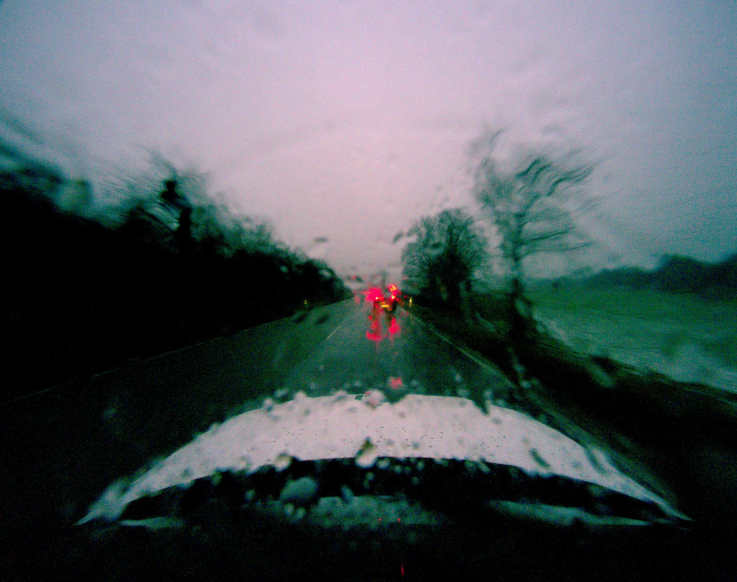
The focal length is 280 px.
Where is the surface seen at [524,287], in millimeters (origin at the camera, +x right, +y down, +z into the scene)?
(6164, -90, 11248)

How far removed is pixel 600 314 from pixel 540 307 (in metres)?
40.2

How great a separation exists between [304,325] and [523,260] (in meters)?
9.99

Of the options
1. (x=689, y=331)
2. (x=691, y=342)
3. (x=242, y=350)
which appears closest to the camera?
(x=242, y=350)

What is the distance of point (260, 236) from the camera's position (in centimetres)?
2440

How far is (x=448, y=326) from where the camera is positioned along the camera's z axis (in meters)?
11.1

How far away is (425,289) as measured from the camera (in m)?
45.6

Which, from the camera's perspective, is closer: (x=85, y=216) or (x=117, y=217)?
(x=85, y=216)

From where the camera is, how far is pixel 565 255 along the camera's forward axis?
8934mm

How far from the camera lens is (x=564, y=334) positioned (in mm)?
24524

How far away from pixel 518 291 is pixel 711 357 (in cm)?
1501

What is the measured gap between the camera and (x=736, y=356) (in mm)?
15902

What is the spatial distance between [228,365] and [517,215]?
35.4 feet

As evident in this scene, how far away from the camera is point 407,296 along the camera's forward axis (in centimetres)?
2478

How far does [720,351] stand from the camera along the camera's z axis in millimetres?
17201

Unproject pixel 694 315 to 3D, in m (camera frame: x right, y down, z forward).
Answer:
(40.73, 3.33, 35.02)

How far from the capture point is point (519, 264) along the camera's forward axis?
1123cm

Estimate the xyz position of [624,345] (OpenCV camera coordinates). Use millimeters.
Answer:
(17912, 3937, 19687)

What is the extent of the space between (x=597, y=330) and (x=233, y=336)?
31.0 metres

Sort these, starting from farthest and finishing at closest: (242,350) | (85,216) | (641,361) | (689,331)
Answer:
(689,331), (641,361), (85,216), (242,350)

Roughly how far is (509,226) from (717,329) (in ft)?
99.2

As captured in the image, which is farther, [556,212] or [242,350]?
[556,212]

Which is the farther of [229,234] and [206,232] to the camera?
[229,234]
